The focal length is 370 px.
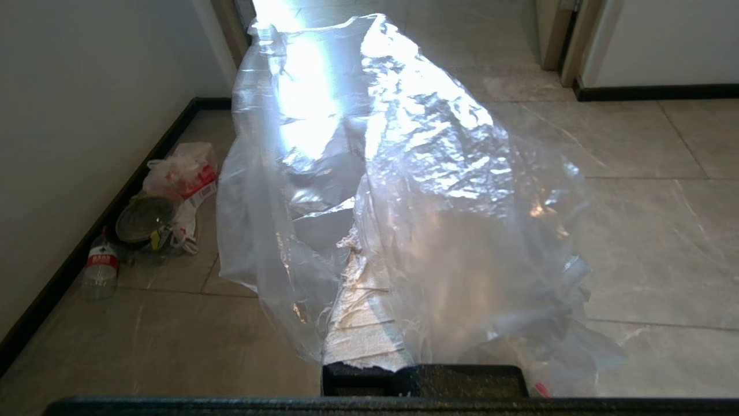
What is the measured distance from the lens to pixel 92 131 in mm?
992

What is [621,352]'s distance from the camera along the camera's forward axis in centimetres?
67.3

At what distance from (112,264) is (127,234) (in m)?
0.083

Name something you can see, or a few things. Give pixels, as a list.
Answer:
- trash bag (438,149)

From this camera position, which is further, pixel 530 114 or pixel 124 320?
pixel 530 114

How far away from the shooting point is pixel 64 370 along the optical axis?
77.9 cm

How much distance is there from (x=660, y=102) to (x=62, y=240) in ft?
5.780

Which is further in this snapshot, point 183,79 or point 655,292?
point 183,79

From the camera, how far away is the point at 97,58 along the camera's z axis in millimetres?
1000

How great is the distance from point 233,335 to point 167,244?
324 millimetres

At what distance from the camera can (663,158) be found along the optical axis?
3.313 feet

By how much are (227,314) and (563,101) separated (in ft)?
3.923

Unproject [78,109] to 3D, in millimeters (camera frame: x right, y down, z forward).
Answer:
(-754, -257, 950)

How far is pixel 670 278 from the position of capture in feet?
2.538

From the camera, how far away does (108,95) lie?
103.7cm

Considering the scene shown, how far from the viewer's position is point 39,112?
2.814 feet

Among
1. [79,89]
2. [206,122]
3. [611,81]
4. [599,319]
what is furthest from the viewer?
[206,122]

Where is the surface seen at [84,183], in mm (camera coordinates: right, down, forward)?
(-757, -68, 974)
